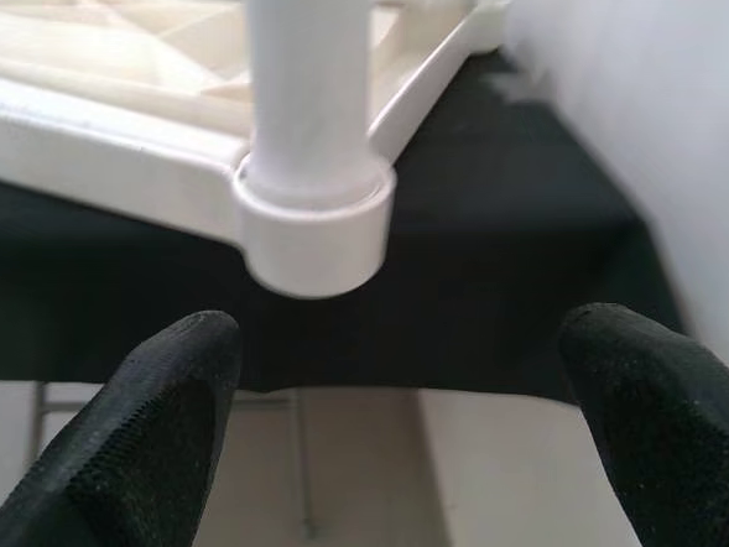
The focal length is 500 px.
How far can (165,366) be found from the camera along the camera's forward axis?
0.236 feet

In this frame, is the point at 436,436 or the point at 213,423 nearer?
the point at 213,423

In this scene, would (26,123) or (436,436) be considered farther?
(436,436)

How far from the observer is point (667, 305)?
0.717 ft

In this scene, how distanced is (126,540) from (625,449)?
72 mm

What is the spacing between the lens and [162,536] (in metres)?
0.07

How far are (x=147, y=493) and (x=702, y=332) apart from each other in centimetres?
22.9

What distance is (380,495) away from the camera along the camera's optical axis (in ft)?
2.75

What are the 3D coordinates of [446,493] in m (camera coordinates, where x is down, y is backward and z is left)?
(0.357, -0.812, -0.133)

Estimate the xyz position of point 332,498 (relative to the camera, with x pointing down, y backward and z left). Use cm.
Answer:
(37.5, -83.3, 5.3)

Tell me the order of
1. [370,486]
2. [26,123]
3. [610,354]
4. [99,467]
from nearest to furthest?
[99,467]
[610,354]
[26,123]
[370,486]

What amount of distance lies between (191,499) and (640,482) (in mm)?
66

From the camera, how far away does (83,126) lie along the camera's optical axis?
0.678 feet

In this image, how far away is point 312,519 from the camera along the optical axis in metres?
0.81

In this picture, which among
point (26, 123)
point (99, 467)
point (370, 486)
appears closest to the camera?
point (99, 467)

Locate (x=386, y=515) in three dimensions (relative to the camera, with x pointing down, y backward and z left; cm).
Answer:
(39.8, -82.2, -3.7)

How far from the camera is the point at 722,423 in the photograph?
0.198 feet

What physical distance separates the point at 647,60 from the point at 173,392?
0.29m

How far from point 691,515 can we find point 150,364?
7.5cm

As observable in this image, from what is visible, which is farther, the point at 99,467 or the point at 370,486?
the point at 370,486

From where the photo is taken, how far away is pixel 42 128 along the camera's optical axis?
20.9 centimetres

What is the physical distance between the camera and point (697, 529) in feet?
0.20

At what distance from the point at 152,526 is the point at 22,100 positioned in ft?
0.74
